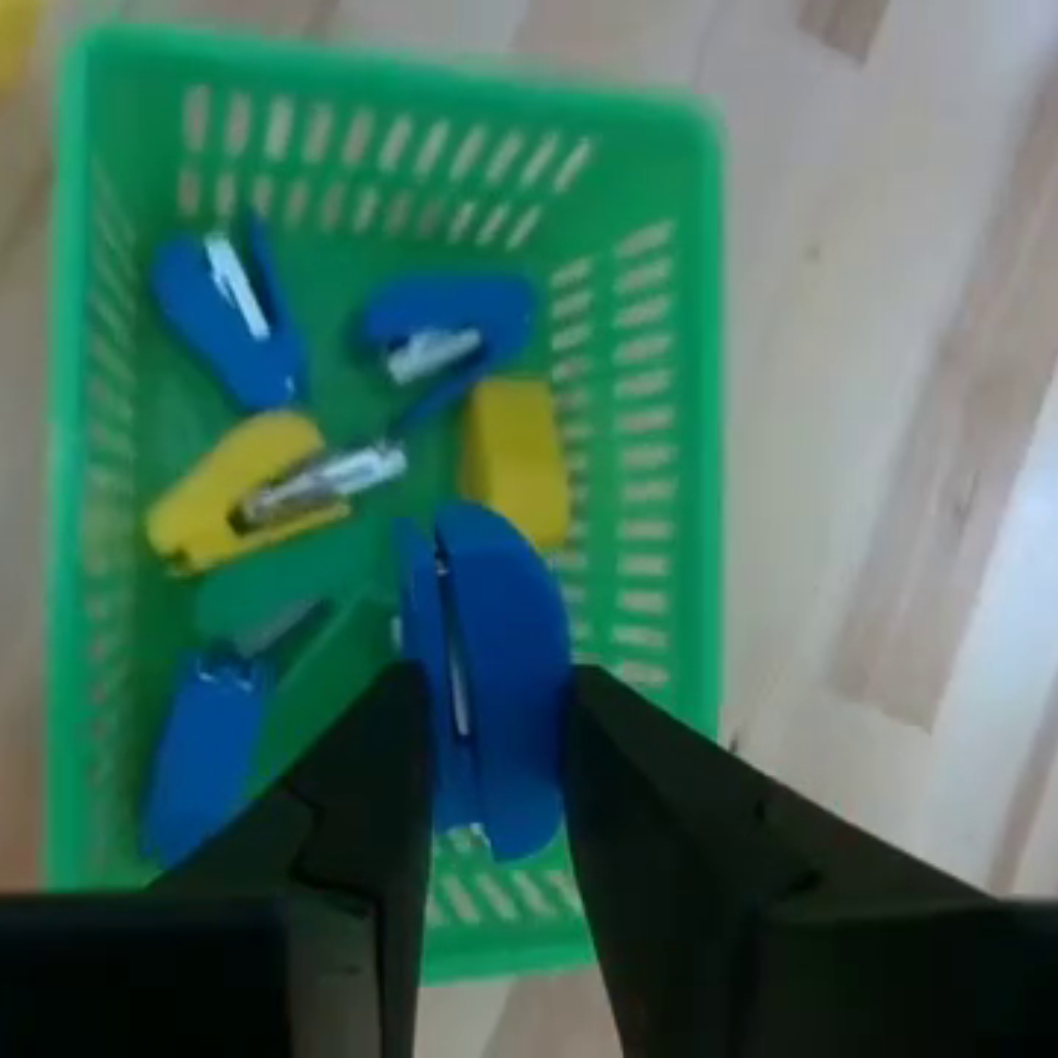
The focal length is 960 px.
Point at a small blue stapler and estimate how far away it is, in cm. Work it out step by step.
Location: (480, 598)
Edges: (471, 502), (506, 859)
Size in pixels = sqrt((506 - 471)^2 + (859 - 502)^2) = 359 px
True size: about 4.1 cm
Distance = focal length * true size / size in pixels = 960 * 4.1 / 359 = 11.0 cm
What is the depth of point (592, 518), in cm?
19.9
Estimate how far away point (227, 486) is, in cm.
18.5
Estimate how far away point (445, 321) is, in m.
0.196
